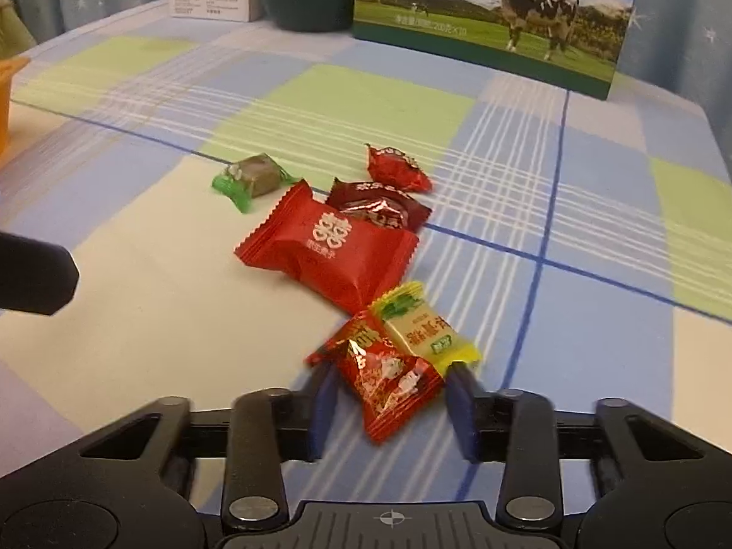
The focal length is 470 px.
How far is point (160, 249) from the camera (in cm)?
21.5
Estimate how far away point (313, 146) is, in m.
0.292
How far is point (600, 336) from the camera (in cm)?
19.8
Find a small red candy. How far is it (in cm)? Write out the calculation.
Position in the image: (390, 165)
Opposite edges: (369, 158), (430, 180)
Span in the image = sqrt((430 - 369)**2 + (180 - 158)**2) = 65 px
Actual span ~ 3.6 cm
Distance = focal length * actual span / span in the image = 470 * 3.6 / 65 = 26.0 cm
